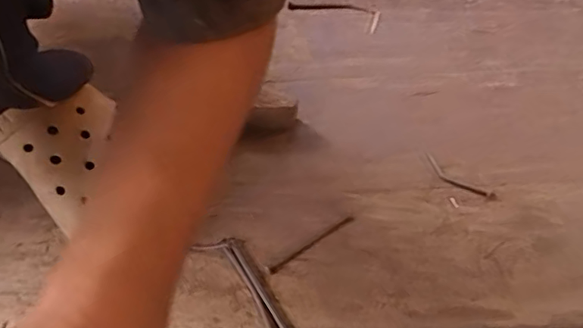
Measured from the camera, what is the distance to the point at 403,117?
1.764 feet

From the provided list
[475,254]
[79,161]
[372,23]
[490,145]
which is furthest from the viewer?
[372,23]

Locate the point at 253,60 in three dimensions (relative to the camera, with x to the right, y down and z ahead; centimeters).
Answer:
(-1.9, -4.9, 26.1)

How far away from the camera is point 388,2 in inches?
23.83

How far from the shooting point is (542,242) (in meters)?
0.48

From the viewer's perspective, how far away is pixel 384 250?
46.7 cm

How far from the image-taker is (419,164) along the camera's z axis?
20.15 inches

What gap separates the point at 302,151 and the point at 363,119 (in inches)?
2.70

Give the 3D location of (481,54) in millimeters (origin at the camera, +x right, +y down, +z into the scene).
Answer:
(196, -113, 578)

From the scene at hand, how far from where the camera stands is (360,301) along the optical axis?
44.4 centimetres

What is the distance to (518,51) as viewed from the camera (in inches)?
23.01

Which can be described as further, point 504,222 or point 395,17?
point 395,17

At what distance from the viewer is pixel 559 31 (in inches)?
23.67

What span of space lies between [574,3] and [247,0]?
1.626 ft

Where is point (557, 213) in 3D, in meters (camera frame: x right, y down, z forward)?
(0.238, 0.045, 0.494)

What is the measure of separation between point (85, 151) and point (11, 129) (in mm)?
56

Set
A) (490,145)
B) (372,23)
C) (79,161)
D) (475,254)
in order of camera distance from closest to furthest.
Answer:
1. (79,161)
2. (475,254)
3. (490,145)
4. (372,23)

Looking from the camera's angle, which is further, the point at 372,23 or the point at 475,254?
the point at 372,23

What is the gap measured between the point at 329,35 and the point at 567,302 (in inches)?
13.36

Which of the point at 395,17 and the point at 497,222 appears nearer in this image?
the point at 497,222

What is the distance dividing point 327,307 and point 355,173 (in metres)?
0.14

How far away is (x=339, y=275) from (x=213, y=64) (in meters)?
0.27

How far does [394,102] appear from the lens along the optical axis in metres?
0.55
